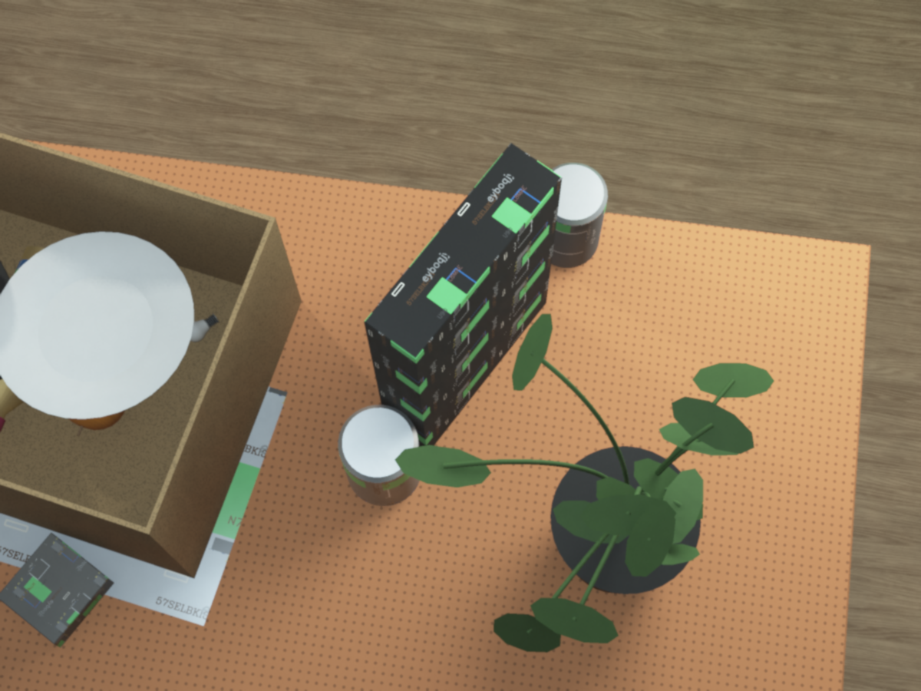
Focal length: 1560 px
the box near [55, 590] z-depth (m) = 1.48
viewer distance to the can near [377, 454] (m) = 1.43
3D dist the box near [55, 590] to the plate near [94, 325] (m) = 0.26
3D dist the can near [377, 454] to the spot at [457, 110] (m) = 1.26
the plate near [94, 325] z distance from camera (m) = 1.43
